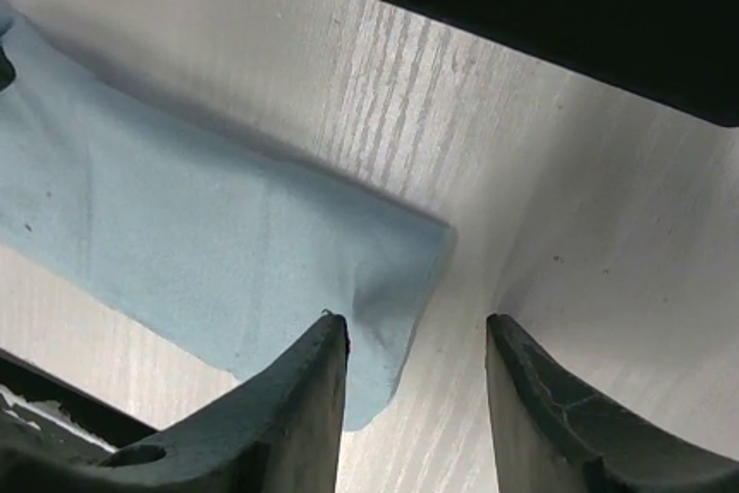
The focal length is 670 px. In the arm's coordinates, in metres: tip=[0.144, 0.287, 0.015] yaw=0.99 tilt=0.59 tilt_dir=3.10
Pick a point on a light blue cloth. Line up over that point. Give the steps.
Light blue cloth: pixel (224, 244)
Where the gripper would land: (425, 313)
Gap right in the picture ≈ -0.052 m
Gap up in the picture ≈ 0.010 m
Picture right, in the arm's axes = (cos(yaw), sin(yaw)) = (cos(0.99), sin(0.99)) = (0.549, 0.836)
Picture up, in the arm's axes = (-sin(yaw), cos(yaw)) = (-0.836, 0.549)
Move = gap right × picture right + gap up × picture up = -0.052 × (0.549, 0.836) + 0.010 × (-0.836, 0.549) = (-0.037, -0.038) m
Target = tip + move = (0.144, 0.287) + (-0.037, -0.038) = (0.107, 0.249) m
Length of the move = √((-0.037)² + (-0.038)²) = 0.053 m
Already lined up (within 0.02 m)? 0.053 ≥ 0.02, so no
